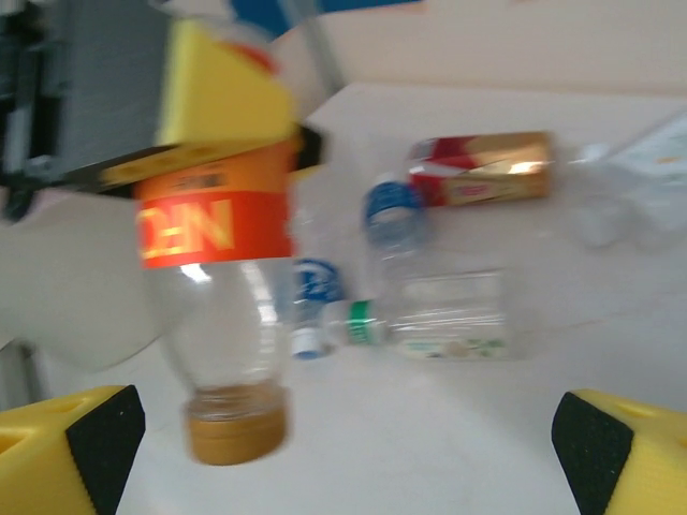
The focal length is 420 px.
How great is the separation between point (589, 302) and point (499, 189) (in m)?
0.14

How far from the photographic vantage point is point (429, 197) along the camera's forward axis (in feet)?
1.51

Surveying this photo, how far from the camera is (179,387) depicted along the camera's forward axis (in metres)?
0.44

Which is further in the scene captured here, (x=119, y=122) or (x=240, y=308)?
(x=240, y=308)

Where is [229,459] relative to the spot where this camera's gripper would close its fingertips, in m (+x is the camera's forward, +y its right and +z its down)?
(0.054, -0.041, 0.038)

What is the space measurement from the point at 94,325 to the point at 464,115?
54.6 centimetres

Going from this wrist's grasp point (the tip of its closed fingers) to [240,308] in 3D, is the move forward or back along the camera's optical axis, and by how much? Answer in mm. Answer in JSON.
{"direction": "forward", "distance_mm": 61}

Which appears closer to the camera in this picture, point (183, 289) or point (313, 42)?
point (183, 289)

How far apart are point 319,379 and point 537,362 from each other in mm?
184

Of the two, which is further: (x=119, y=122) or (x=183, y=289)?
(x=183, y=289)

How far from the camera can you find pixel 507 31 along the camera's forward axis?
1.774ft

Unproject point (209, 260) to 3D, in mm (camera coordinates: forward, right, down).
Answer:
(141, -44, 1)

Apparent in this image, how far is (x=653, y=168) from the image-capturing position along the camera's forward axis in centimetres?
33.6

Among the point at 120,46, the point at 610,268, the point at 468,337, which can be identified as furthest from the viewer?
the point at 610,268

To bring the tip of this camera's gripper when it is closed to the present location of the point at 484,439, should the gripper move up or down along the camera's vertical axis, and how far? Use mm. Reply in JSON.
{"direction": "down", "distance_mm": 95}

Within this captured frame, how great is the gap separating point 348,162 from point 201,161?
1.651ft

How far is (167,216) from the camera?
0.14 meters

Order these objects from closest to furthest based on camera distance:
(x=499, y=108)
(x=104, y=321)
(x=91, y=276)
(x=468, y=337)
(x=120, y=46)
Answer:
(x=120, y=46) < (x=468, y=337) < (x=91, y=276) < (x=104, y=321) < (x=499, y=108)

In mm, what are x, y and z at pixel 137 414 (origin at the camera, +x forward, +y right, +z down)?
(94, -46, 35)

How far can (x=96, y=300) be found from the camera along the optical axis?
0.47 meters

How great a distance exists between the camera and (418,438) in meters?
0.32

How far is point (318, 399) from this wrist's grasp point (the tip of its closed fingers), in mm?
291

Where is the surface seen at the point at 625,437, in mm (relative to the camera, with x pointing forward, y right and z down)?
(71, 48, 31)

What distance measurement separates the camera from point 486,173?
0.41 m

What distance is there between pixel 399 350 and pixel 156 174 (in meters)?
0.28

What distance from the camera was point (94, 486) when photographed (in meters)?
0.08

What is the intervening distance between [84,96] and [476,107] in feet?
1.82
